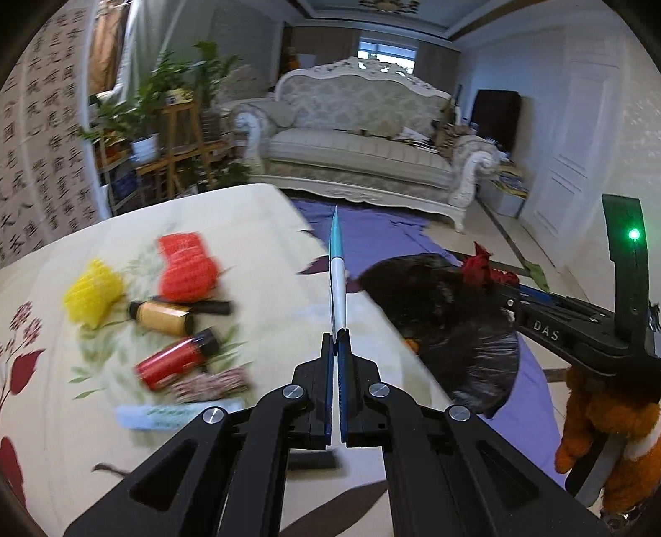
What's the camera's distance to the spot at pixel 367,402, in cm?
7.4 cm.
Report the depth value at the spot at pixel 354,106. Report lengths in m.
1.852 m.
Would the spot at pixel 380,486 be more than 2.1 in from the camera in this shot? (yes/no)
Yes.
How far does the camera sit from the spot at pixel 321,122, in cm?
194.0 cm.
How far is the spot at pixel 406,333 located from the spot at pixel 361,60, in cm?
239.9 cm.
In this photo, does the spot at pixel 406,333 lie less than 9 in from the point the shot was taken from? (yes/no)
No.
